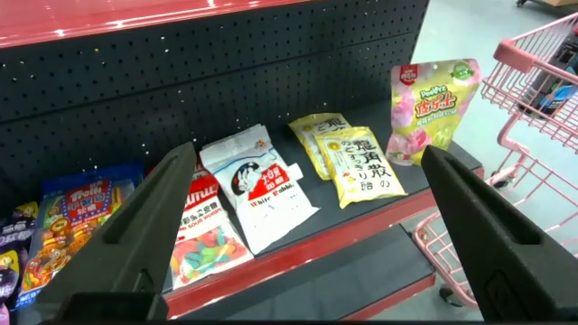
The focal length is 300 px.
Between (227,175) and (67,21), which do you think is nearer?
(67,21)

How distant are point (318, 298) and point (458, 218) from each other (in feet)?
2.669

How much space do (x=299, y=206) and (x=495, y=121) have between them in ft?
4.927

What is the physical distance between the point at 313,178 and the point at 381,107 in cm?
30.8

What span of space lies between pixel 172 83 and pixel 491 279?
1.820 ft

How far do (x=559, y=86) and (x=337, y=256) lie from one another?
2.189 feet

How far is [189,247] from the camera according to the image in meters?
0.469

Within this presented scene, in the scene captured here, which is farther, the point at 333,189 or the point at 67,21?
the point at 333,189

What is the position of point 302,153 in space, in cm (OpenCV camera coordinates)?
(3.5, -3.2, 64.1)

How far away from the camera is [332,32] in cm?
59.7

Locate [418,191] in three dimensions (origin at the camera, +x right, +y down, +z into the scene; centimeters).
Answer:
(25.7, 4.7, 57.4)

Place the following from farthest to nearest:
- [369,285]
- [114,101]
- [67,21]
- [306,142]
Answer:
1. [369,285]
2. [306,142]
3. [114,101]
4. [67,21]

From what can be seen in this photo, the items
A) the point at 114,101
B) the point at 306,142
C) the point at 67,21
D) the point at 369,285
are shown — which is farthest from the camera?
the point at 369,285

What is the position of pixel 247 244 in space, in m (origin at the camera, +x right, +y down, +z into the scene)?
(-0.065, 0.128, 0.496)

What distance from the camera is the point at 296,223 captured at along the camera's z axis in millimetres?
516

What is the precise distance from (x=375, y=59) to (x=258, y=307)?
711mm

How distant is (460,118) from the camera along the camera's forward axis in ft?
1.897

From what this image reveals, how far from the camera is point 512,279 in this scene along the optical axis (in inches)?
3.04

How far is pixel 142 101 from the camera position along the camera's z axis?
0.534 meters

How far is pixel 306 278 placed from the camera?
2.851ft

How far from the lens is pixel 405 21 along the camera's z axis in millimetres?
648

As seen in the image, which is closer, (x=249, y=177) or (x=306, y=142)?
(x=249, y=177)

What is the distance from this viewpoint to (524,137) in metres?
1.492
